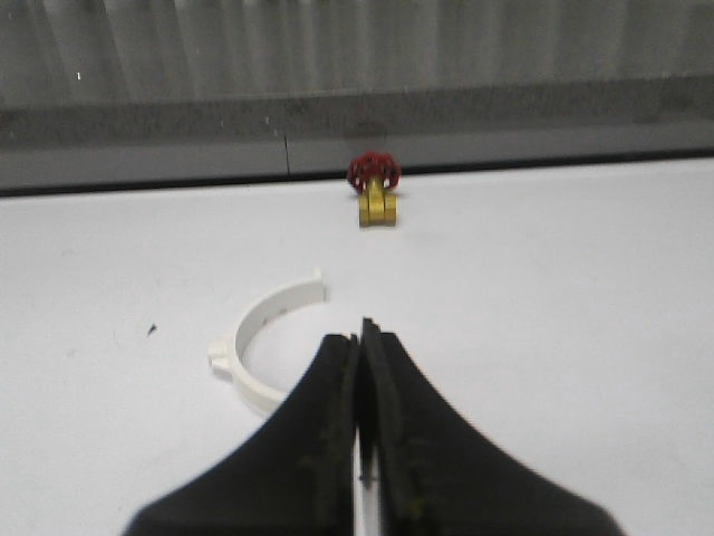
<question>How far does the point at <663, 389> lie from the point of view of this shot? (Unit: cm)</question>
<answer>31.7 cm</answer>
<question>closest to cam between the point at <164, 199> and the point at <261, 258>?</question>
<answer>the point at <261, 258></answer>
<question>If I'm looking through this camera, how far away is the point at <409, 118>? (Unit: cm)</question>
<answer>55.4 cm</answer>
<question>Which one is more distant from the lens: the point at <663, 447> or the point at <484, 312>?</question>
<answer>the point at <484, 312></answer>
